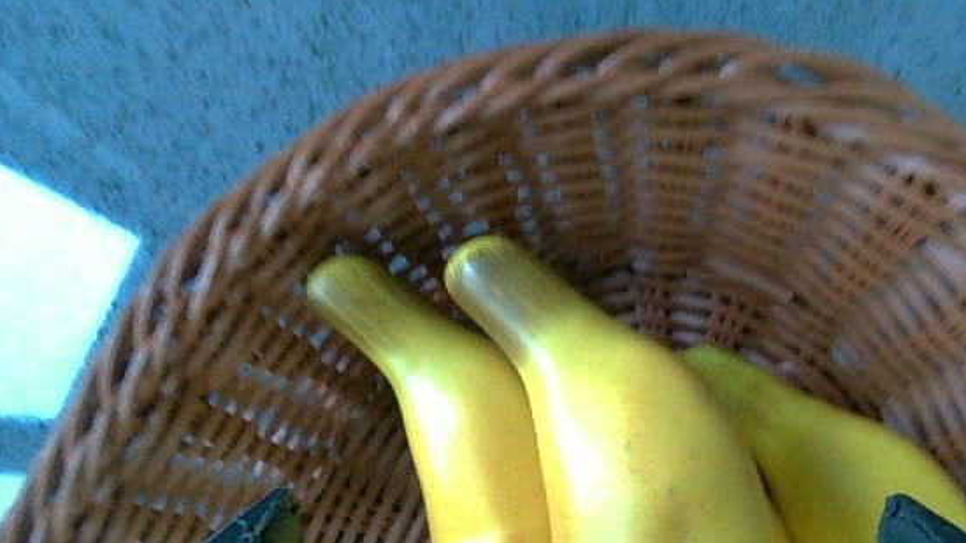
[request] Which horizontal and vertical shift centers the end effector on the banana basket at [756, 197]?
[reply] 44 millimetres right, then 20 millimetres up
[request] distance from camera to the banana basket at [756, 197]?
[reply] Approx. 163 millimetres
